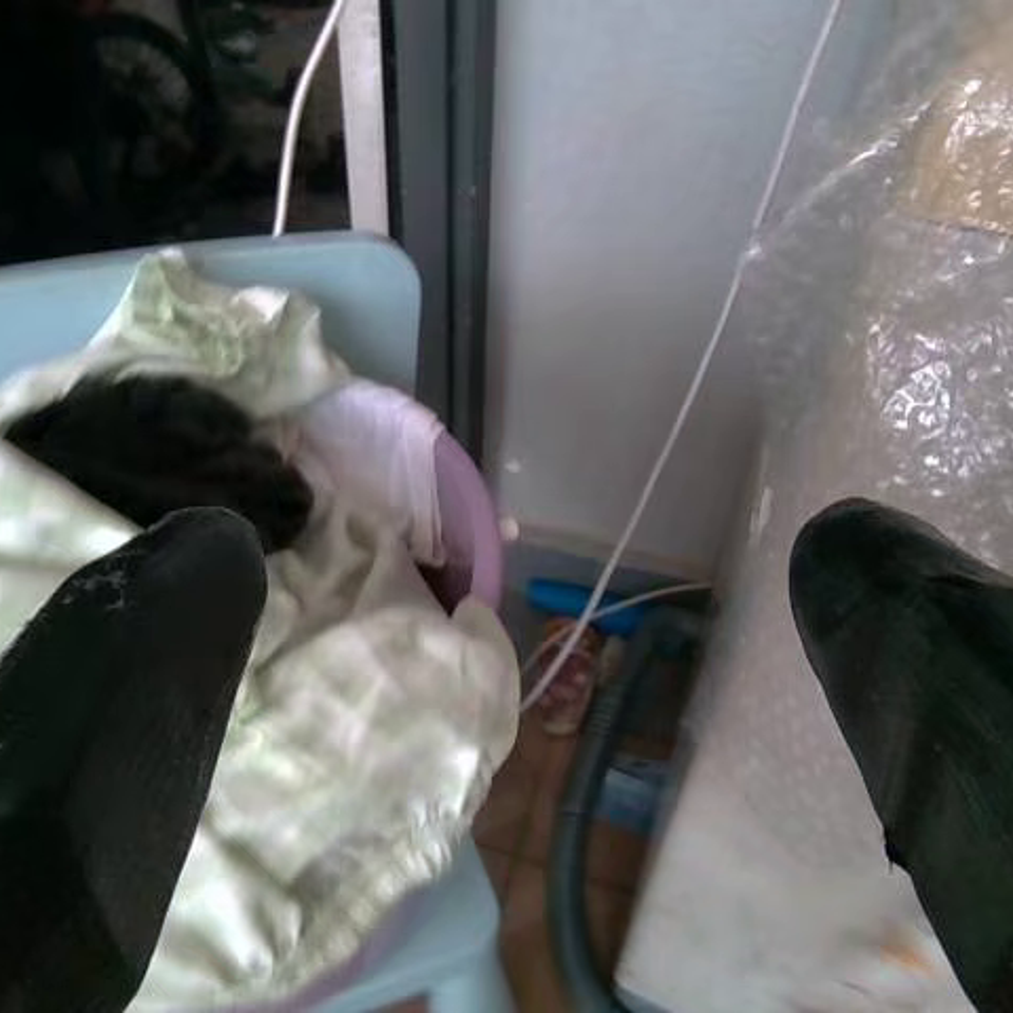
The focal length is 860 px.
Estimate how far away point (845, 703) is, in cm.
9.2
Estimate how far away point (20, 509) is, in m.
0.29
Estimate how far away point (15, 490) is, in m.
0.29
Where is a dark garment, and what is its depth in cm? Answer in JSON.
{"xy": [153, 444], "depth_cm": 42.0}
